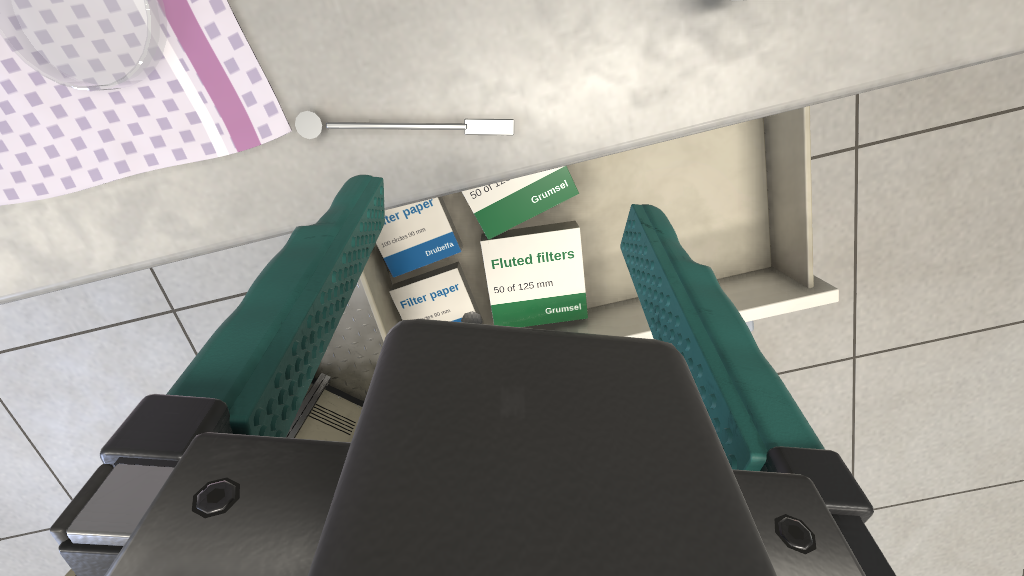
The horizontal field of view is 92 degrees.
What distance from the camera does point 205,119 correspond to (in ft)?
1.033

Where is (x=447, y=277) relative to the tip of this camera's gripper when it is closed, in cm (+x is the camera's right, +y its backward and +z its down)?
(-8.5, -50.2, 1.1)

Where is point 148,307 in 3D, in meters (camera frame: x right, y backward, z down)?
(-0.969, -1.321, 0.052)

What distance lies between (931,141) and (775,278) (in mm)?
926

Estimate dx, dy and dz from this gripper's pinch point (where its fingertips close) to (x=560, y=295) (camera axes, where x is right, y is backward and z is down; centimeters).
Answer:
(6.7, -50.4, 3.5)

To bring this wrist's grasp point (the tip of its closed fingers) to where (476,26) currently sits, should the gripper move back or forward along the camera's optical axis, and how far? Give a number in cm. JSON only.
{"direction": "forward", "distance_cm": 13.4}

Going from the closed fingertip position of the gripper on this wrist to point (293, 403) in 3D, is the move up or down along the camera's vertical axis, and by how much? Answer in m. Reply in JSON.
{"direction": "down", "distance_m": 0.048}

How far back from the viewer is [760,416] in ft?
0.291

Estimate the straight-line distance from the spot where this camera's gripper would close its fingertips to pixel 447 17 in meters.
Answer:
0.194

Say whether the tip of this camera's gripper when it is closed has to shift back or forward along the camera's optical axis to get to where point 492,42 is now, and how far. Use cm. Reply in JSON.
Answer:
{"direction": "forward", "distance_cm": 13.7}

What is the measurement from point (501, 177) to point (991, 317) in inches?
67.68

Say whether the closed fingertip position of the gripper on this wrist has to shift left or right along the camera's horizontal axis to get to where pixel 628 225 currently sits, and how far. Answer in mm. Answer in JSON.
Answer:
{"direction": "right", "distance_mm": 40}

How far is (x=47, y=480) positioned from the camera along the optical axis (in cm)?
151.5

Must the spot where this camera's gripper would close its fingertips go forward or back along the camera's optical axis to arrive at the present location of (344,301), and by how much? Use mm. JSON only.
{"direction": "back", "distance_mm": 43}

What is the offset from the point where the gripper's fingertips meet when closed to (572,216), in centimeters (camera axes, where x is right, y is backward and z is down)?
(8.4, -50.6, -7.2)

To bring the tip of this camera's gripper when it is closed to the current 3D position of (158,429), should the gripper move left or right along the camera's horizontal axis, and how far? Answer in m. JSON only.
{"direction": "left", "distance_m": 0.048}

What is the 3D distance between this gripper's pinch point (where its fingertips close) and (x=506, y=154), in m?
0.173

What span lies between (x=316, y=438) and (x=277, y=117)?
0.895 metres

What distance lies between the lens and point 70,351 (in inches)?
53.63

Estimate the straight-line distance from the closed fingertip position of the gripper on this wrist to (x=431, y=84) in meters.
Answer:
0.184
